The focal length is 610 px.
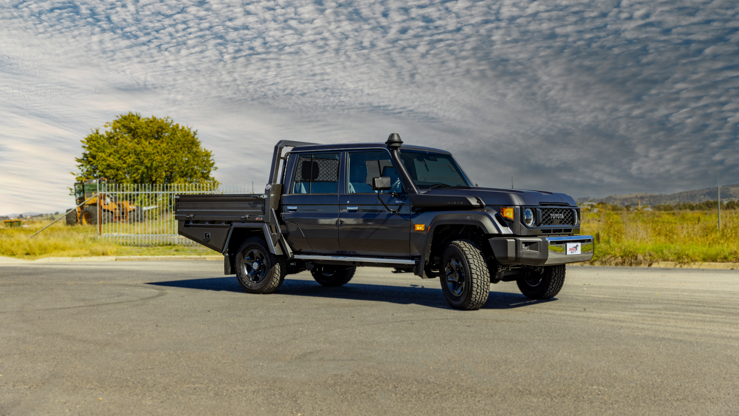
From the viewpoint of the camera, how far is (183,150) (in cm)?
5045

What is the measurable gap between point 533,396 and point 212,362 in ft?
8.91

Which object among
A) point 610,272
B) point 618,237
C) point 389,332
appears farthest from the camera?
point 618,237

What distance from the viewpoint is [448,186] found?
881 centimetres

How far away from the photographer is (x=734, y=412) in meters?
3.99

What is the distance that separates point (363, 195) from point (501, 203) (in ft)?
6.58

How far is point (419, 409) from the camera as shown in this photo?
13.4ft

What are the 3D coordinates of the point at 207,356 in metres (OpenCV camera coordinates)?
(-1.46, 1.35, 5.56)

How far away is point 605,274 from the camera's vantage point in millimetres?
12649

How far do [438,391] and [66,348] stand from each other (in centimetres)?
377

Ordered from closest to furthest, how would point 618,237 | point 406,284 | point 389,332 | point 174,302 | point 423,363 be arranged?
point 423,363 → point 389,332 → point 174,302 → point 406,284 → point 618,237

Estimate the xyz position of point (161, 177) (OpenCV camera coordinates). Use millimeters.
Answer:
(-15663, -2303, 46357)

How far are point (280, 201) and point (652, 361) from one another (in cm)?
603

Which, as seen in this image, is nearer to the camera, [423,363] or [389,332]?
[423,363]

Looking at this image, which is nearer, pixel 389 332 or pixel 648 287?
pixel 389 332

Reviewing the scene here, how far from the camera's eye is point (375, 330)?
263 inches

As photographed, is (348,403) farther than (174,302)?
No

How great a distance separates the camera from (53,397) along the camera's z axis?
14.5 ft

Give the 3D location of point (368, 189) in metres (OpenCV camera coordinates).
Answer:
(-0.01, -0.26, 8.78)

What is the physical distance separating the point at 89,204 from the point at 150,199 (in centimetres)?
1560

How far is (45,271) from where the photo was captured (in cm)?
1404

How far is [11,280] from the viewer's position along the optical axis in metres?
12.2

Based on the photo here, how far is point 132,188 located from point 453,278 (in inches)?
1617
